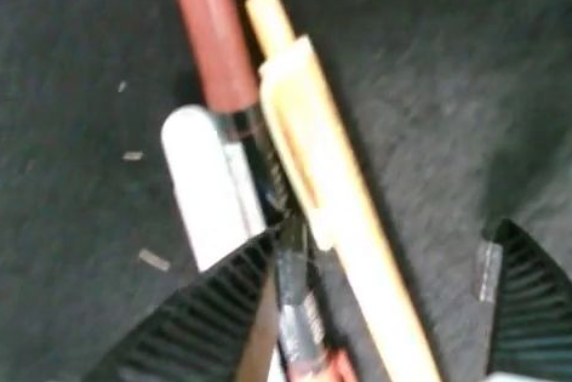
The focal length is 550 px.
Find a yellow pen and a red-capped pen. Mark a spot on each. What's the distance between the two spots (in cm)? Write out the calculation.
Yellow pen: at (333, 199), depth ~ 13.1 cm
Red-capped pen: at (215, 41), depth ~ 11.5 cm
Offset across the image ~ 4.3 cm
Depth offset = 13.1 - 11.5 = 1.6 cm
Straight-line distance = sqrt(offset across the image**2 + depth offset**2) = sqrt(4.3**2 + 1.6**2) = 4.6 cm
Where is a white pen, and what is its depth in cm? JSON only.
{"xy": [202, 169], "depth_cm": 12.6}
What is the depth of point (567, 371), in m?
0.083
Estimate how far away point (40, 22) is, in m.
0.121
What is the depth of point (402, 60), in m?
0.125
